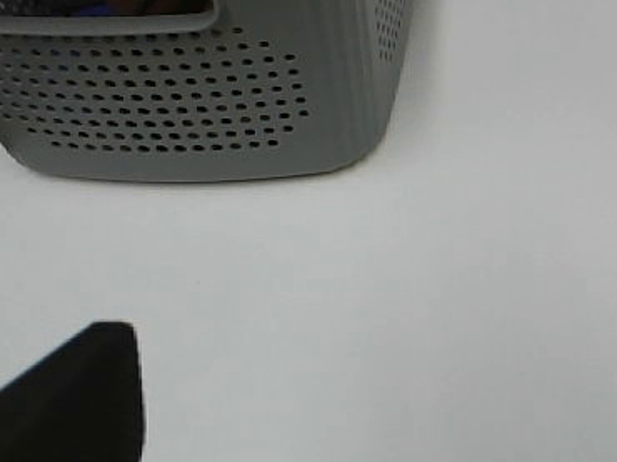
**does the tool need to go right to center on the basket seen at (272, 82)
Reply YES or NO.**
NO

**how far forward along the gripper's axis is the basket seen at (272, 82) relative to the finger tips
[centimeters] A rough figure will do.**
30 cm

